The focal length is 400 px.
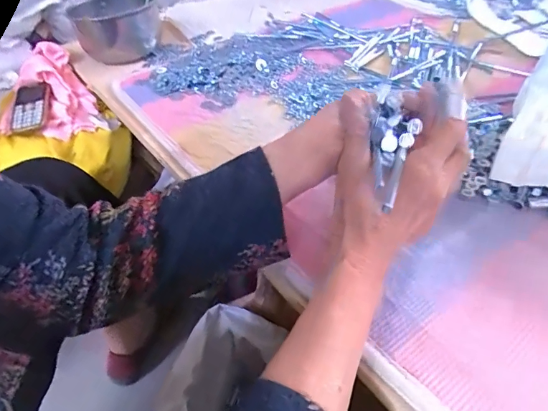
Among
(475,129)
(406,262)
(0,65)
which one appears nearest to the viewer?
(406,262)

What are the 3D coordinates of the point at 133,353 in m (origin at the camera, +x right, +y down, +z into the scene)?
(-0.270, 0.284, 0.784)

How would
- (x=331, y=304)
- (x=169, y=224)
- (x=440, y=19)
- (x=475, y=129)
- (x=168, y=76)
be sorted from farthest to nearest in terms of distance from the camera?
(x=440, y=19) > (x=168, y=76) > (x=475, y=129) > (x=169, y=224) > (x=331, y=304)

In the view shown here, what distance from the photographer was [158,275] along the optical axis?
31.9cm

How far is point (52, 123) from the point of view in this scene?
0.701 metres

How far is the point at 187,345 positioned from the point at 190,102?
390mm

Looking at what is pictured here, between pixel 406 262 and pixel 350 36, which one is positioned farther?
pixel 350 36

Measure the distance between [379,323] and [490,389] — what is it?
8.6 cm

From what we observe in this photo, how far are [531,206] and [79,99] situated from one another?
0.724 m

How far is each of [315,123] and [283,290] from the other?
0.151 m

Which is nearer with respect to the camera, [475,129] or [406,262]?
[406,262]

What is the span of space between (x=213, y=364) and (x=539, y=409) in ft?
1.625

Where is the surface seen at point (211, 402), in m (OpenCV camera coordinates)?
(-0.099, 0.312, 0.649)

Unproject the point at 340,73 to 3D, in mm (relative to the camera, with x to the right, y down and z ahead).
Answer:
(105, -209, 631)

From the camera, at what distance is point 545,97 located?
0.451 m

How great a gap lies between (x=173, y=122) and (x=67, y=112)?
274 millimetres

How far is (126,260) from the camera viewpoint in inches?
12.24

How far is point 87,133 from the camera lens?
703mm

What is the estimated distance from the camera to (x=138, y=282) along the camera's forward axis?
32.0cm

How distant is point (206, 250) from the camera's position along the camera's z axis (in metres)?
0.342

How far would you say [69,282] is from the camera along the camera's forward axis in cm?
29.4

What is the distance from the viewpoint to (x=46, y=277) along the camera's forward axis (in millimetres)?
287

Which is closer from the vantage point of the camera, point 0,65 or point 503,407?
point 503,407
